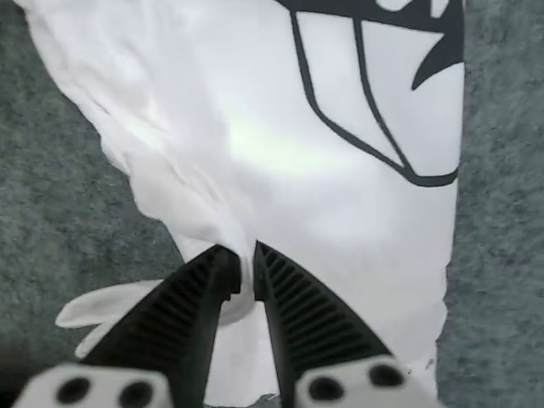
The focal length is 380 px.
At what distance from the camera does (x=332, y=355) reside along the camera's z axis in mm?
84

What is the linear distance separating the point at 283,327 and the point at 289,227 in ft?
0.232

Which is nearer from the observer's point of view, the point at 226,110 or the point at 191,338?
the point at 191,338

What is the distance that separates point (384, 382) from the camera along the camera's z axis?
0.075 meters

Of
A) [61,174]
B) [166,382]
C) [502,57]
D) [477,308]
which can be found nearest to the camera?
[166,382]

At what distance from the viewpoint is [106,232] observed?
0.583 ft

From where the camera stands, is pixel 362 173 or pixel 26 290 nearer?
pixel 362 173

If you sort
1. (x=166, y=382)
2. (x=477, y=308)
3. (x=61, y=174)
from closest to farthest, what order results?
(x=166, y=382) → (x=61, y=174) → (x=477, y=308)

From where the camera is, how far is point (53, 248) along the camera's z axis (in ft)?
0.602

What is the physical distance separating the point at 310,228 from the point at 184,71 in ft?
0.257

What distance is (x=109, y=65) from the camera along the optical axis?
137 mm

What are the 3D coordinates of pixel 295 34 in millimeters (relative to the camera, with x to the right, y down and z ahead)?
(10, -56, 132)

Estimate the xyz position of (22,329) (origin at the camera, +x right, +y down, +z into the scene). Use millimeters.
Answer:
(-133, 71, 210)

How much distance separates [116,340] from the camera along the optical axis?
87 mm

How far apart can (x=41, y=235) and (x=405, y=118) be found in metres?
0.167

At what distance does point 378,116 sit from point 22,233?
16.6 centimetres

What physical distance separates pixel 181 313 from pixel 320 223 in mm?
79

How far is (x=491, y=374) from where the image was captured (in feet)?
0.707

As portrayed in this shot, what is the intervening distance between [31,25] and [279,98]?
9.2 cm

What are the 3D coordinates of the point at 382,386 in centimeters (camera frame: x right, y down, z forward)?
(2.2, 3.6, 7.4)

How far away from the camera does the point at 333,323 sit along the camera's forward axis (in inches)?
3.68

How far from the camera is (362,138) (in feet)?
0.485

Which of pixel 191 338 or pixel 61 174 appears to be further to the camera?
pixel 61 174
